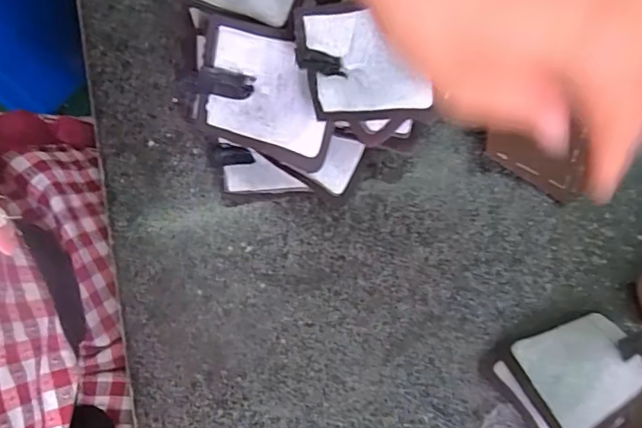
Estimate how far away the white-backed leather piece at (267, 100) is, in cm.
29.7
